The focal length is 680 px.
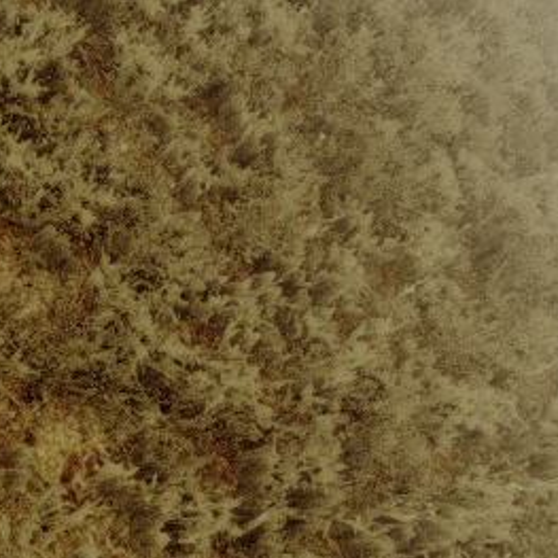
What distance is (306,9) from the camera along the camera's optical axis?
211 inches

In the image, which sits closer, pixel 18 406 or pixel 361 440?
pixel 18 406

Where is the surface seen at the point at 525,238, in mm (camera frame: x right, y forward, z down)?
(2029, 5973, -363)

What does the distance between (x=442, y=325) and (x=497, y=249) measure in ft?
4.36

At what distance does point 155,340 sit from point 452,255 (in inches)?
118

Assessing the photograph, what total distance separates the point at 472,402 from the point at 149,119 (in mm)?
2842

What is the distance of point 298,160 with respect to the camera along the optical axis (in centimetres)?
452

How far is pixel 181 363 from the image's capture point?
3676 mm

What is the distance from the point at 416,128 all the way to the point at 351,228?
173 cm

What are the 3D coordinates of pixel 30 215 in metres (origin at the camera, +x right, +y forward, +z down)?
(-1.27, 3.32, -0.33)

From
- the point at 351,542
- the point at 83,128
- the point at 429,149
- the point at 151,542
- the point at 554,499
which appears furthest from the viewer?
the point at 429,149

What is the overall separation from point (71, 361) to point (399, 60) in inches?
167

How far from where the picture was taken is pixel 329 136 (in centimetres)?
529

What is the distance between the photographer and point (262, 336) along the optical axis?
4101mm

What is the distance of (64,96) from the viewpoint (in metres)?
3.48

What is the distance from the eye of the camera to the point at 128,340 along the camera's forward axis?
314 cm

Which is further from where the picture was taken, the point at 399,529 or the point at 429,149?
the point at 429,149

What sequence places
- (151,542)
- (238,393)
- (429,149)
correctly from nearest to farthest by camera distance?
(151,542) < (238,393) < (429,149)

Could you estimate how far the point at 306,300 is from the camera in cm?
429

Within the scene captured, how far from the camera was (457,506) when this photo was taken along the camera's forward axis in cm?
469

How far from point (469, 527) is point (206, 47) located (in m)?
3.61

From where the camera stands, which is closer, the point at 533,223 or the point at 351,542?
the point at 351,542

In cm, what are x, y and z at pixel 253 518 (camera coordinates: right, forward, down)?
(-15, 365, 124)
